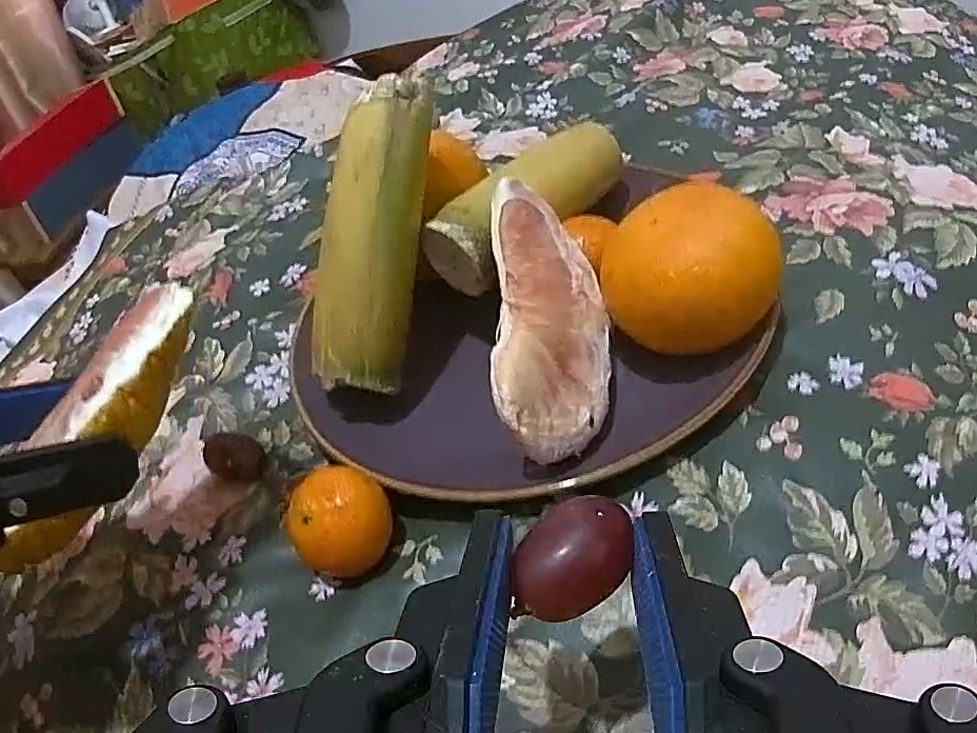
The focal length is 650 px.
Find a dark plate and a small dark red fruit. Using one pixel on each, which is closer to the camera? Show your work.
Dark plate: pixel (469, 448), depth ≈ 21.5 cm
Small dark red fruit: pixel (571, 558), depth ≈ 11.2 cm
Comparison: 11.2 < 21.5
Closer to the camera: small dark red fruit
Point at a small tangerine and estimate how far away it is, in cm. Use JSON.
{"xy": [337, 521], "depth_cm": 17.7}
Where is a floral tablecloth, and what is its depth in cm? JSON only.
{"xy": [953, 332], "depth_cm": 22.1}
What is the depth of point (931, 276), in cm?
23.7
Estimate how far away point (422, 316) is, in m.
0.274
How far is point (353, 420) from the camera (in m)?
0.227
